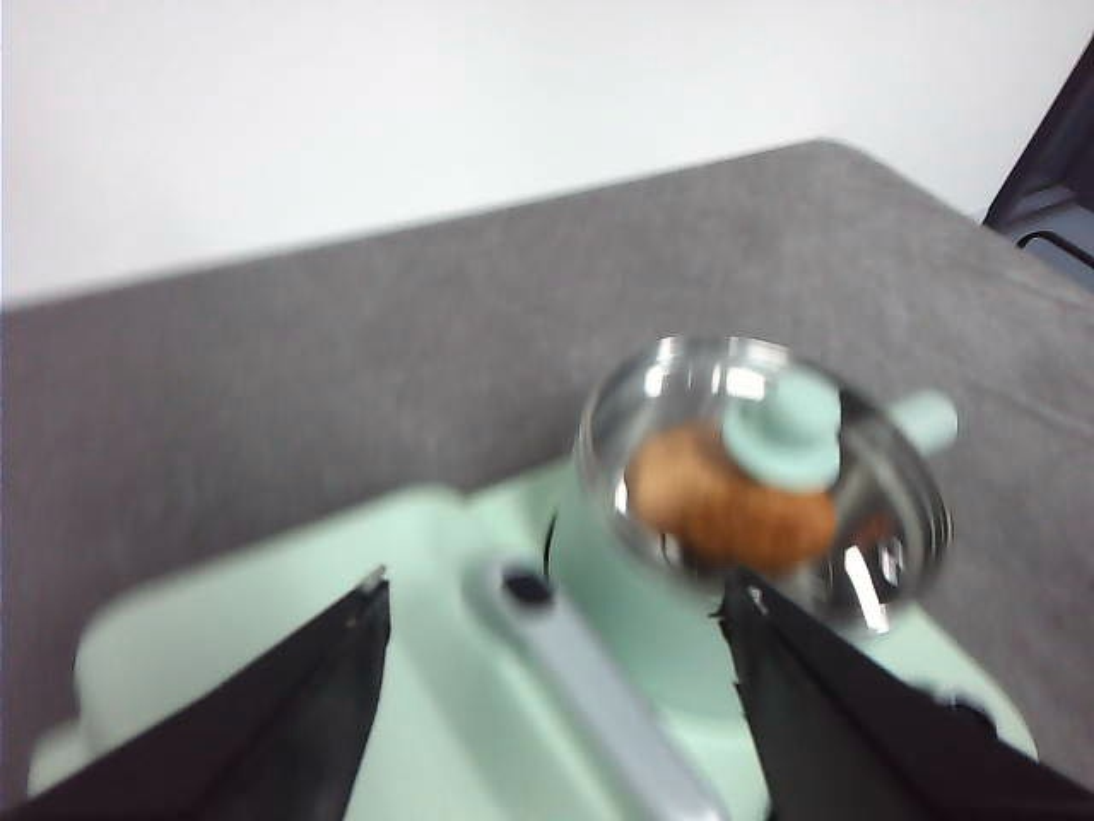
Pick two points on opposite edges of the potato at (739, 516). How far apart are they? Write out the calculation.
Actual size ≈ 8.8 cm
Edges: (632, 461), (818, 557)
Size in pixels = √((818 − 632)² + (557 − 461)²) = 209 px
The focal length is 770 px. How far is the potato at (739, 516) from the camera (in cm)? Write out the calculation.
Distance from the camera = focal length × actual size ÷ size in pixels = 770 × 8.8 ÷ 209 = 32.4 cm
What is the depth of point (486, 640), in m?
0.312
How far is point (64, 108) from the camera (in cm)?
45.9
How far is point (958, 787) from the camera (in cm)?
6.8
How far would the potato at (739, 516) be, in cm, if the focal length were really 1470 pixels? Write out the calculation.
Distance from the camera = focal length × actual size ÷ size in pixels = 1470 × 8.8 ÷ 209 = 61.9 cm
